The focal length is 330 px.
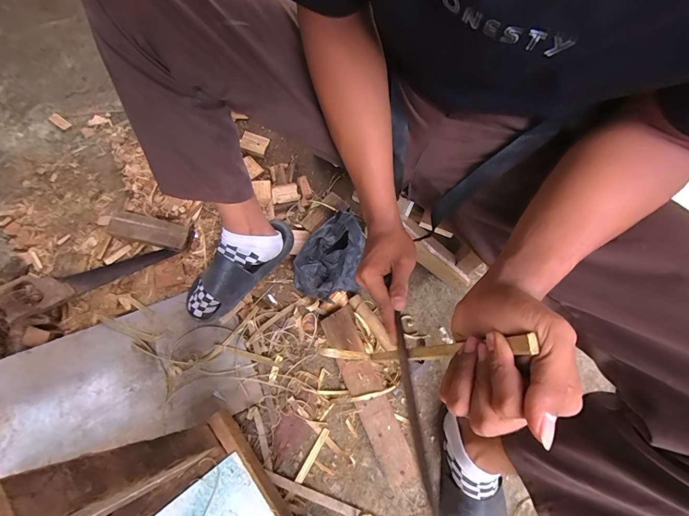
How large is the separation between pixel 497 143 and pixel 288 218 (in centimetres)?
52.4

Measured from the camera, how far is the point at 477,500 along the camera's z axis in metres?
0.542

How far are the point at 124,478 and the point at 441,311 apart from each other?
614 mm

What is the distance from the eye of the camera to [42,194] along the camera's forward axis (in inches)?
29.76

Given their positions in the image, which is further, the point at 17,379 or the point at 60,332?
the point at 60,332

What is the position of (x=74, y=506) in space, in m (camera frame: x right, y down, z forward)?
(-0.191, 0.176, 0.231)

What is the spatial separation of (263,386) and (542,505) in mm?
478

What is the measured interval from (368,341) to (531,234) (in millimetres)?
460

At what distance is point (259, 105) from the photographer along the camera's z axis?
1.415 feet

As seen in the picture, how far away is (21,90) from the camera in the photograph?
0.874m

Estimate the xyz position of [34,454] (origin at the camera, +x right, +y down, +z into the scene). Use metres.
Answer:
(-0.506, 0.321, 0.534)

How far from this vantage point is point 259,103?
1.410 ft

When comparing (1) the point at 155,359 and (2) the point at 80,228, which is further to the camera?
(2) the point at 80,228

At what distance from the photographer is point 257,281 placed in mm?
713

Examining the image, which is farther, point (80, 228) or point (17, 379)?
point (80, 228)

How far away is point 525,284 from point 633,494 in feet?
0.866

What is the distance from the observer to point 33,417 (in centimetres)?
56.3

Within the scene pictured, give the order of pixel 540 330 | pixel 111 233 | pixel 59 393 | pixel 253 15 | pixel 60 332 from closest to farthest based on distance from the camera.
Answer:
pixel 540 330, pixel 253 15, pixel 59 393, pixel 60 332, pixel 111 233

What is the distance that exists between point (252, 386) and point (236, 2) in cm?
61.7

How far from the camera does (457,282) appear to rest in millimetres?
718

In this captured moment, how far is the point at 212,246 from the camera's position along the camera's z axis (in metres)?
0.764

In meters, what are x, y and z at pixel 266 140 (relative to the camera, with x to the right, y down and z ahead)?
(-0.211, -0.320, 0.889)

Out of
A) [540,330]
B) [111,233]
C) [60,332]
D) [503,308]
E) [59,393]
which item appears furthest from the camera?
[111,233]
